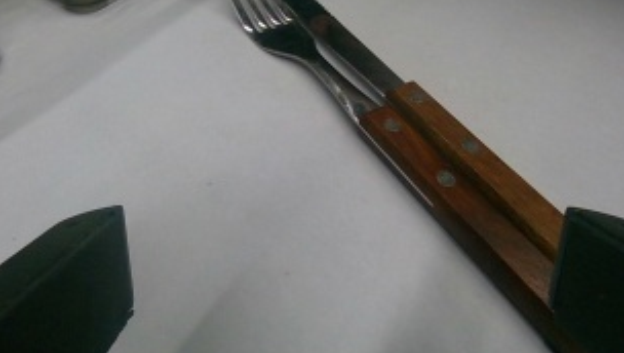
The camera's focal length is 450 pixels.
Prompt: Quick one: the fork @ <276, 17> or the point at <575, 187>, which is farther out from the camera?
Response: The fork @ <276, 17>

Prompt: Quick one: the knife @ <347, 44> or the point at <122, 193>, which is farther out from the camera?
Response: The knife @ <347, 44>

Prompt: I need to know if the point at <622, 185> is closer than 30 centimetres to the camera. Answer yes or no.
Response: Yes

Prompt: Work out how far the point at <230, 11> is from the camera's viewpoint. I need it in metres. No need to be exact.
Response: 0.20 metres

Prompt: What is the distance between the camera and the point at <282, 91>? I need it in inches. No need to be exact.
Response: 7 inches

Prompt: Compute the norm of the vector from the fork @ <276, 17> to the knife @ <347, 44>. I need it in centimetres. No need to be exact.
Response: 4 centimetres

